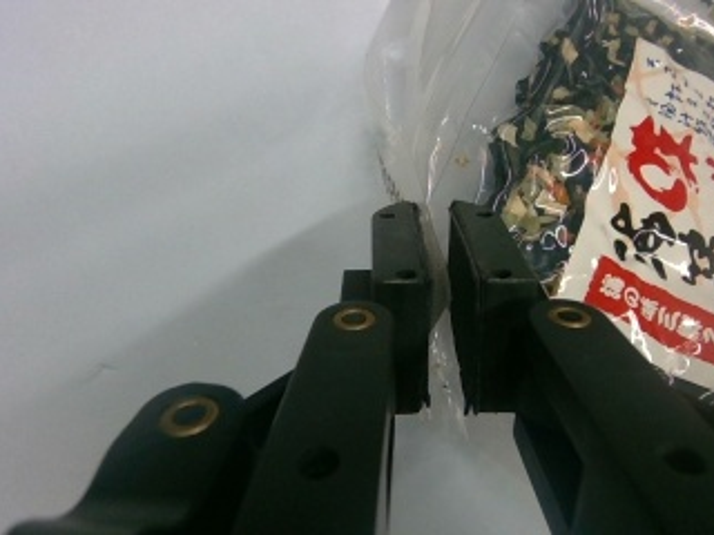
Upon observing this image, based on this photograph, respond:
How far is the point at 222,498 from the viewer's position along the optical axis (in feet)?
0.172

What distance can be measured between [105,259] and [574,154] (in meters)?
0.115

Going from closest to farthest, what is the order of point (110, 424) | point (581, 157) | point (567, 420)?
point (567, 420)
point (110, 424)
point (581, 157)

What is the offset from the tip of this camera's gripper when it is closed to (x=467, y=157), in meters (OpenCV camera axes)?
(0.011, -0.020, 0.000)

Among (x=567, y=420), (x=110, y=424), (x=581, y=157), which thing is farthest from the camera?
(x=581, y=157)

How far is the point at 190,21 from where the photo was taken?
0.428ft

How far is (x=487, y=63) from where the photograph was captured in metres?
0.119

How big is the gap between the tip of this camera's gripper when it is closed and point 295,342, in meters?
0.035

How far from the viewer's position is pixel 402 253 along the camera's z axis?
0.281 feet

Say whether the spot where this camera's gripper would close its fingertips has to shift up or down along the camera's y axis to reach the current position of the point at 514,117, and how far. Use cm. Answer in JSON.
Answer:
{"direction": "up", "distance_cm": 3.3}

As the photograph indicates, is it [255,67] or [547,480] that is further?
[255,67]

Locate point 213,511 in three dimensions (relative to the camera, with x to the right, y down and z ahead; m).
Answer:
(-0.015, 0.025, 0.051)

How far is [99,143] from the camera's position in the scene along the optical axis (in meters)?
0.116

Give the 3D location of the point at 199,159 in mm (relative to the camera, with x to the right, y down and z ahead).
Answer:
(-37, -26, 119)

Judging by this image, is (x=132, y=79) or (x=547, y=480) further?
(x=132, y=79)

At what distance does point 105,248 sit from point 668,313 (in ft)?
0.428

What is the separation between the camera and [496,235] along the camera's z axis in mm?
88

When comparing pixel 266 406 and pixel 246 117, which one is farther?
pixel 246 117

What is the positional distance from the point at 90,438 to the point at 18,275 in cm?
3.6

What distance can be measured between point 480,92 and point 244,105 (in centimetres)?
5.9

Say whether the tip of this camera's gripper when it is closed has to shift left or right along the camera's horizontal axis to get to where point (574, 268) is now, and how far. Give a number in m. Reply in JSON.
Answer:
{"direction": "right", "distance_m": 0.038}

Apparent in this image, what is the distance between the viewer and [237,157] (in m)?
0.120

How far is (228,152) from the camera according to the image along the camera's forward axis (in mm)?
121

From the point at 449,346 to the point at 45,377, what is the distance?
8.0cm

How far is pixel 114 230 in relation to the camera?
11.1 cm

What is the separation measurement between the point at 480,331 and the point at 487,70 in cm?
7.3

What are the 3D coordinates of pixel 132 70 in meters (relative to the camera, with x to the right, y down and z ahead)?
(-0.054, -0.048, 0.123)
